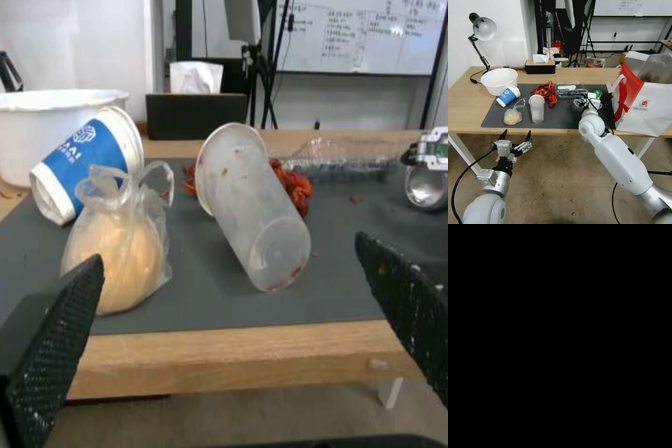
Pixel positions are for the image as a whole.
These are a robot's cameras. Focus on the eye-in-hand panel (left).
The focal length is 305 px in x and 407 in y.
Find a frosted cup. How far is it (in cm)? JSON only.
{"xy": [251, 205], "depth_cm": 25.5}
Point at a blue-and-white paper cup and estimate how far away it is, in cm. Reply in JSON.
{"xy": [82, 158], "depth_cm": 35.7}
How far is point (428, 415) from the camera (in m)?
1.11
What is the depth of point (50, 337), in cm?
8.1
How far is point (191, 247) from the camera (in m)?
0.32
